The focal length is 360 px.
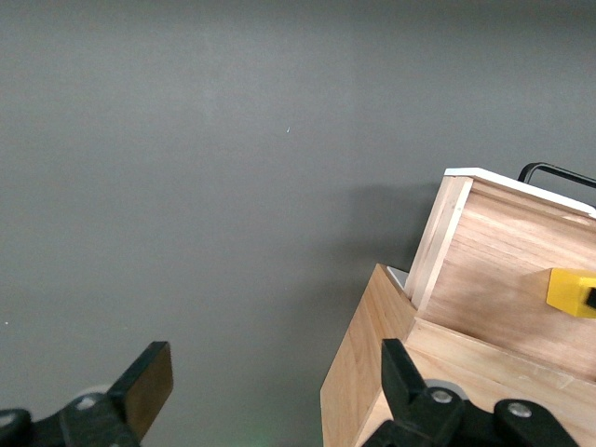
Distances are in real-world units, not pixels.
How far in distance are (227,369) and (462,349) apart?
0.409 m

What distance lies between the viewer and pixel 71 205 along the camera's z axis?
57.5 centimetres

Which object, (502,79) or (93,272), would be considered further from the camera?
(93,272)

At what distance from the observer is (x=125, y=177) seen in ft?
1.851

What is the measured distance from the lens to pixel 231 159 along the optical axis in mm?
556

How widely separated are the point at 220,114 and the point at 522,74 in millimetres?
451

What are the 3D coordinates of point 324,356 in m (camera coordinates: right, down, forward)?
(0.041, 0.224, 0.626)

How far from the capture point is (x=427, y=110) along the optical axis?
0.537m

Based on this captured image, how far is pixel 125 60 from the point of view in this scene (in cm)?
52.8

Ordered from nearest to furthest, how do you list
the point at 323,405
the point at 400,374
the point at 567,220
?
the point at 400,374 < the point at 567,220 < the point at 323,405

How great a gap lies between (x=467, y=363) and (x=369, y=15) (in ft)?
1.556

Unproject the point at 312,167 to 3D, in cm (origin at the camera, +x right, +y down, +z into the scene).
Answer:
(1.8, -9.3, 55.7)

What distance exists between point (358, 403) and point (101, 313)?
0.450 metres

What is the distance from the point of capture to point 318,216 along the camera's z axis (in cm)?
57.3

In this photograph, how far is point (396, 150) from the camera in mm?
550

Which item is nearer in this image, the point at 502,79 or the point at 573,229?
the point at 573,229

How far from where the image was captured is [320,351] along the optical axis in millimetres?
624
